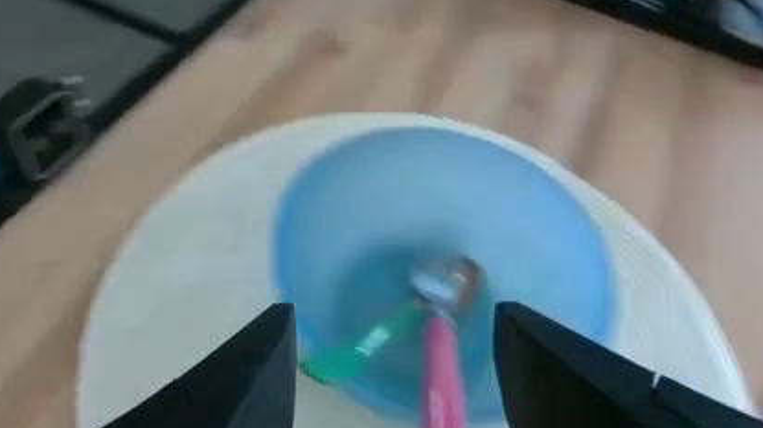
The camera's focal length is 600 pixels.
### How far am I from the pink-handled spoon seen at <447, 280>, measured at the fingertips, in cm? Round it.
24 cm

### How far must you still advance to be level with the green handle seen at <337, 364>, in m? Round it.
0.12 m

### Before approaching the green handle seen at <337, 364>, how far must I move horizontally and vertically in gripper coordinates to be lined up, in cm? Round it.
left: 2 cm, down: 9 cm

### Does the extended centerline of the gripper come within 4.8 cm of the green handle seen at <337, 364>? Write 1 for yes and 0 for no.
0

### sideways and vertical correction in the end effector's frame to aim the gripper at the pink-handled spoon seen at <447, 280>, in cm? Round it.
right: 4 cm, down: 9 cm

